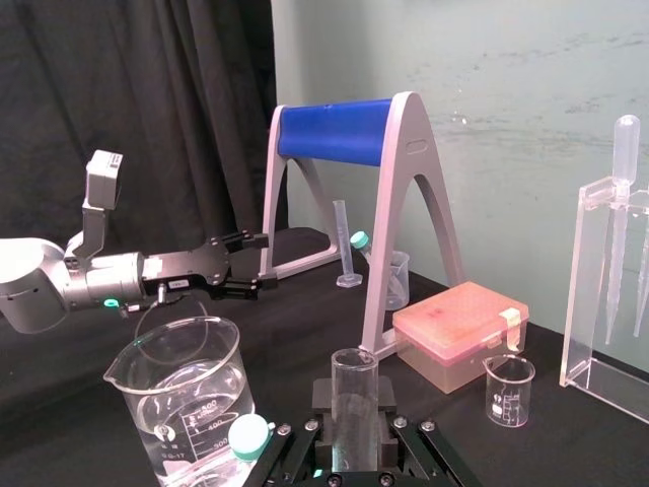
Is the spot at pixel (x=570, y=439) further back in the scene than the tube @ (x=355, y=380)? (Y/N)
Y
